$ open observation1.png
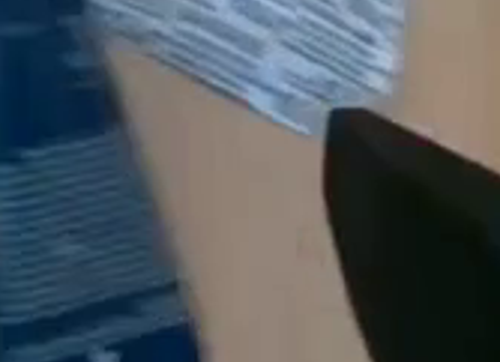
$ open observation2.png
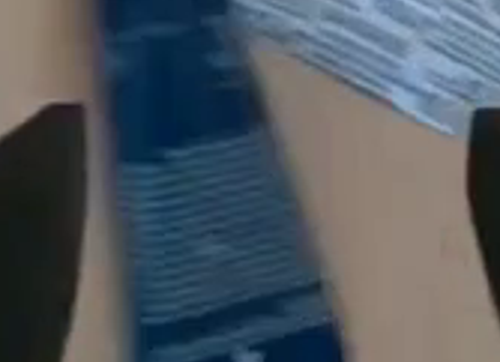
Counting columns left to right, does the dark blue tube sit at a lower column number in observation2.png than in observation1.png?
no
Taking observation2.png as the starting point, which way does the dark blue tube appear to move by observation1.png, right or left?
left
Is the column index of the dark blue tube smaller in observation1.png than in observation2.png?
yes
